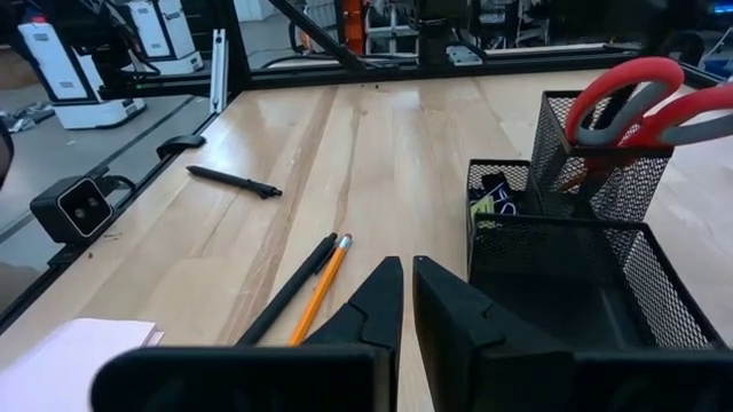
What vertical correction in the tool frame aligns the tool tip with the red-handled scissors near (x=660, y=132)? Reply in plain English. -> 0.026 meters up relative to the gripper axis.
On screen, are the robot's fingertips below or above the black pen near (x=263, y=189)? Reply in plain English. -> In the image, the robot's fingertips are below the black pen near (x=263, y=189).
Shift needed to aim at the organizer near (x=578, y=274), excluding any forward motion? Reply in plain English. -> Go 0.135 meters right and 0.077 meters down.
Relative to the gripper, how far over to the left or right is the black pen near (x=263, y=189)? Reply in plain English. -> Roughly 0.118 meters left.
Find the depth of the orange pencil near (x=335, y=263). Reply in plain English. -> Estimated at 0.284 meters.
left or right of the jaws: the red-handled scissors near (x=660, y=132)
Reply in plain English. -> For the red-handled scissors near (x=660, y=132), it's right.
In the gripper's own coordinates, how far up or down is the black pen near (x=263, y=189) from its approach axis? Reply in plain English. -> Move the gripper 0.060 meters down.
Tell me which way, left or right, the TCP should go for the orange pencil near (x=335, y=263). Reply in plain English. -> Left, as far as I can tell.
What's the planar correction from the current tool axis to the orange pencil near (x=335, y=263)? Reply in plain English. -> You'd move 0.036 meters left and 0.085 meters down.
